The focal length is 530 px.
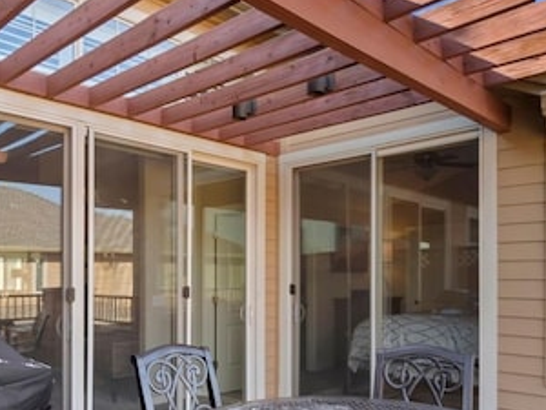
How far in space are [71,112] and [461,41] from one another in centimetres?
228

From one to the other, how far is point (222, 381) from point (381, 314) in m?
1.45

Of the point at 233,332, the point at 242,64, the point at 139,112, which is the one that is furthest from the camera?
the point at 233,332

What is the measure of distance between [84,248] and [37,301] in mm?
445

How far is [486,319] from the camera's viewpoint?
3.49m

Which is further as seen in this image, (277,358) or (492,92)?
(277,358)

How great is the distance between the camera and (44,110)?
3278 mm

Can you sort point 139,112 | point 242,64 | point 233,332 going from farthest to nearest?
point 233,332 > point 139,112 > point 242,64

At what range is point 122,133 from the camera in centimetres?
370

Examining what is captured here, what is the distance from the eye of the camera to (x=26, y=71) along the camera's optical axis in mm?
2857

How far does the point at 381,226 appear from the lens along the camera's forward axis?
415 centimetres

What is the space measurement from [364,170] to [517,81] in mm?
1386

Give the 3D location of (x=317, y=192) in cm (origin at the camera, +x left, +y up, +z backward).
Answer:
(-37, 8, -468)

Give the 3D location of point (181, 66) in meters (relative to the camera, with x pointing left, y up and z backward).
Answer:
(0.48, 0.69, -2.84)

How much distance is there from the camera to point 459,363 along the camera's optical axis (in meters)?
2.36

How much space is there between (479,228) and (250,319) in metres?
2.00

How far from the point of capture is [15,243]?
10.1 feet

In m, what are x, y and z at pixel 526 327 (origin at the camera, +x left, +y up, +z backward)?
(-1.58, -0.78, -3.36)

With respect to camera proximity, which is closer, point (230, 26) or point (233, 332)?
point (230, 26)

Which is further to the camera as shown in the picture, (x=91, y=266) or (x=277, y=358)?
(x=277, y=358)

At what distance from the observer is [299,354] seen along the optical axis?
180 inches

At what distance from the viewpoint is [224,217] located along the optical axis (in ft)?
14.8

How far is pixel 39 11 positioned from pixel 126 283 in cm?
184
